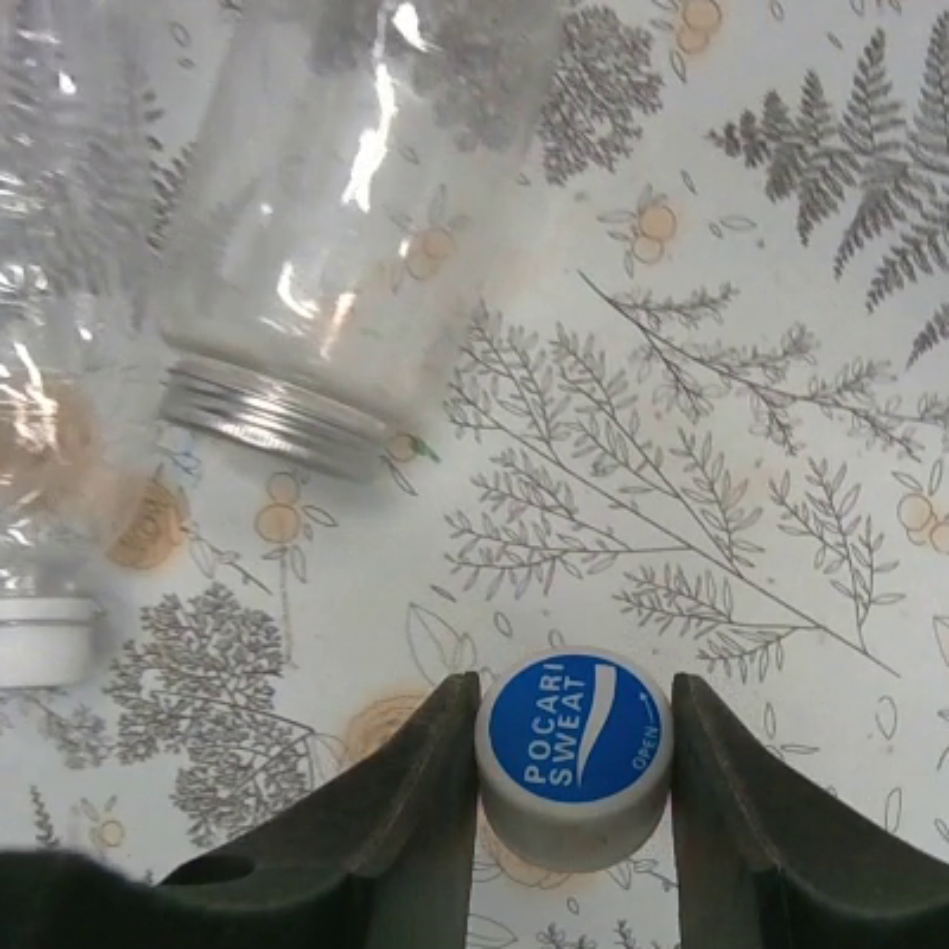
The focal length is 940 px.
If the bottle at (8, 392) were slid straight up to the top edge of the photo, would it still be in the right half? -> no
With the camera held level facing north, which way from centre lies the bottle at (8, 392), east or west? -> west
